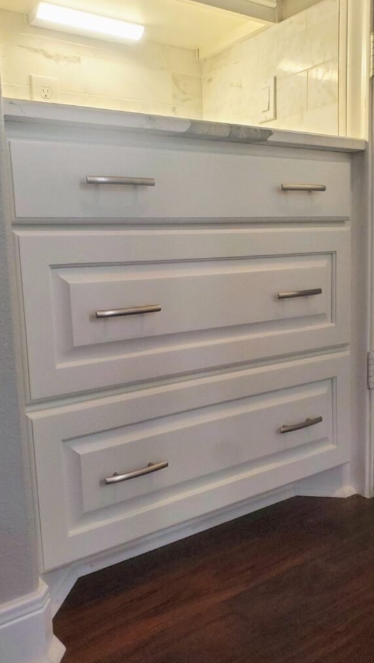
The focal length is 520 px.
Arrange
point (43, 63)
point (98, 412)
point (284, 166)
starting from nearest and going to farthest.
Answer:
1. point (98, 412)
2. point (284, 166)
3. point (43, 63)

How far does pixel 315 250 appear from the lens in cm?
117

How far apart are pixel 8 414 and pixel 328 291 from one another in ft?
2.54

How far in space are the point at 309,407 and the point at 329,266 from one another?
0.33 m

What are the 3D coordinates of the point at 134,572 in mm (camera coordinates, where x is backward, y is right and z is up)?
(-1049, -106, -487)

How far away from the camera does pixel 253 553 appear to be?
1.10 metres

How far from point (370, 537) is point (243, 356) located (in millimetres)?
494

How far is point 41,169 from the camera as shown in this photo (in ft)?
2.68

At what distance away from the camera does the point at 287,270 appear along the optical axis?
1128 mm

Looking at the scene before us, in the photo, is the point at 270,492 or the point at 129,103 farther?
the point at 129,103

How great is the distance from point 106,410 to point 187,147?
51 cm

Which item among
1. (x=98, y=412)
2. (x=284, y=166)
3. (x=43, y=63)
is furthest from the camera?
(x=43, y=63)

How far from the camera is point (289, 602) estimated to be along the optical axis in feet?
3.07

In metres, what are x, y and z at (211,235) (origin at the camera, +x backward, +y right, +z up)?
(-1.01, 0.05, 0.19)

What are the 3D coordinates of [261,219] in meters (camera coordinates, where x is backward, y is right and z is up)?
(-1.08, 0.16, 0.24)

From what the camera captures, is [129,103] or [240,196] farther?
[129,103]

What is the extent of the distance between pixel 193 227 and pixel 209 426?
40 cm

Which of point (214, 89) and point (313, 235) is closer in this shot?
point (313, 235)

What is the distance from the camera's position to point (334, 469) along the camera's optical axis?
1.33 m

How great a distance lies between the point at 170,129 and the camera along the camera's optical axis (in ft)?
3.01

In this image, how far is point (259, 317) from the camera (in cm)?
110

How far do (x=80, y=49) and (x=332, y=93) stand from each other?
0.72 m

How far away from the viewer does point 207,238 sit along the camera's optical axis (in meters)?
1.01
